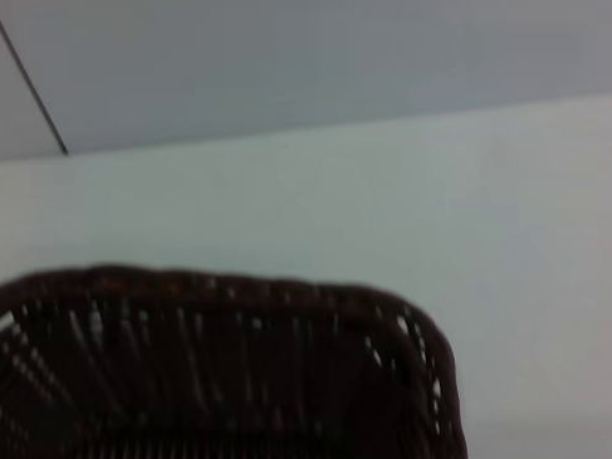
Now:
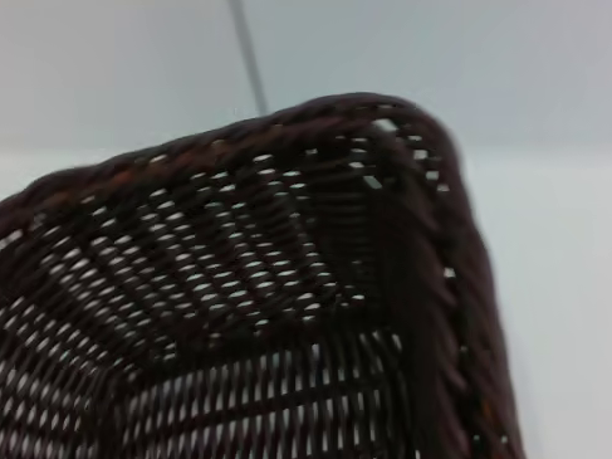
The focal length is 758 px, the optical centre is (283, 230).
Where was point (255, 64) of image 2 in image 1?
[35, 83]
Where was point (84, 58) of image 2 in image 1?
out of view
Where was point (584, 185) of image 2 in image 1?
[344, 160]
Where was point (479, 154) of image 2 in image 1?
[256, 142]
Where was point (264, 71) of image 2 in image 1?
[45, 88]
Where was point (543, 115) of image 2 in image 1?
[303, 102]
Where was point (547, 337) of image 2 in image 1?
hidden
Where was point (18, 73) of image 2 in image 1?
out of view
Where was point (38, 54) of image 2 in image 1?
out of view
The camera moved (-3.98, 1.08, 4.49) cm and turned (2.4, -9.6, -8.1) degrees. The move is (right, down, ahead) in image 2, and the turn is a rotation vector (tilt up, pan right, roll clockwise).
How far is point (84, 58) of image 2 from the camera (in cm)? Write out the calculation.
In image 1: out of view, so can't triangulate
Depth ≈ 42.8 cm
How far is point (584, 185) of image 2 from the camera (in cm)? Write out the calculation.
In image 1: (344, 160)
Lens distortion: small
With the camera's turn undone = (344, 160) rotated by (-2.4, 9.6, 8.1) degrees = (481, 209)
Shift in x = 481 - 584 = -103 px
Pixels from centre = 481 - 283 = 198 px
Depth = (focal length × move right - pixels from centre × move ahead) / shift = (758 × (-3.98) - 198 × 4.49) / (-103) = (-3016.84 - 889.02) / (-103) = -3905.86 / (-103) = 37.9 cm
